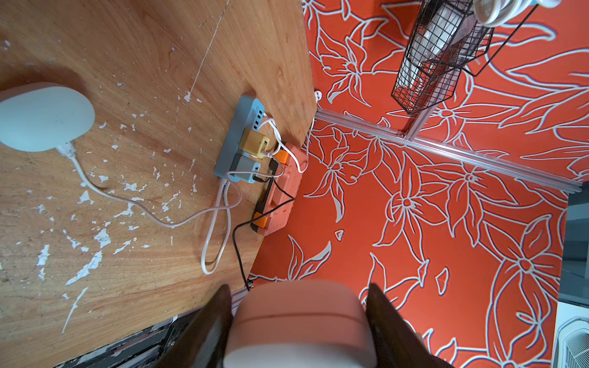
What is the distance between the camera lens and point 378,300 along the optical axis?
8.2 centimetres

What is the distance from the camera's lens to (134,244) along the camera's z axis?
0.290 m

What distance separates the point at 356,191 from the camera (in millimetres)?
856

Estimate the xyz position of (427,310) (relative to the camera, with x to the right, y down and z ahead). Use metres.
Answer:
(0.434, 0.417, 0.691)

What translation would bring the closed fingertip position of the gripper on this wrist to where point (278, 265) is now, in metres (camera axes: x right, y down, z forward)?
(-0.078, 0.274, 0.722)

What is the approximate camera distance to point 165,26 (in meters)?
0.240

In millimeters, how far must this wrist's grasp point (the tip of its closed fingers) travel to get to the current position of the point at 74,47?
263

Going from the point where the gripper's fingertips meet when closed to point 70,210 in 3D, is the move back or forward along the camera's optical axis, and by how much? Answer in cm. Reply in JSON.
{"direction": "forward", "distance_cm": 11.5}

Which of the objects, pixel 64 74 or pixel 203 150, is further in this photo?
pixel 203 150

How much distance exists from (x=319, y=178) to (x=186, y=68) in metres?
0.681

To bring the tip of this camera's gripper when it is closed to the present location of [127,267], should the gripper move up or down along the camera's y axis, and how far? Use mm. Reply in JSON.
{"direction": "down", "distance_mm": 68}

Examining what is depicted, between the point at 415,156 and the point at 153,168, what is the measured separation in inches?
35.40

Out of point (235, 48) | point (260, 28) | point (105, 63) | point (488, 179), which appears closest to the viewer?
point (105, 63)

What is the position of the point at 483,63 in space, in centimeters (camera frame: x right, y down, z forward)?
(43.1, -24.9, 47.7)

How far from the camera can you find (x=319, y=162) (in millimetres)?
923

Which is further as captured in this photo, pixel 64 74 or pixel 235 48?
pixel 235 48

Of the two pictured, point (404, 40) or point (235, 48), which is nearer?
point (235, 48)

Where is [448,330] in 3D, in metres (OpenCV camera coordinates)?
(0.486, 0.462, 0.665)

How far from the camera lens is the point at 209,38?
296 millimetres

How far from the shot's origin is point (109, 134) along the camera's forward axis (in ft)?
0.725

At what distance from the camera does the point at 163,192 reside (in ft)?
1.002

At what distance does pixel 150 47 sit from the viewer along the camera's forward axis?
231 millimetres

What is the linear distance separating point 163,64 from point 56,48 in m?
0.092

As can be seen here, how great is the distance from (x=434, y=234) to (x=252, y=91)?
771mm

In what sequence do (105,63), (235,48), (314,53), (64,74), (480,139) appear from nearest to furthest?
(64,74) → (105,63) → (235,48) → (314,53) → (480,139)

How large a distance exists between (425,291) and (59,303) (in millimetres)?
882

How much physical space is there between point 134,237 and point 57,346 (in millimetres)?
126
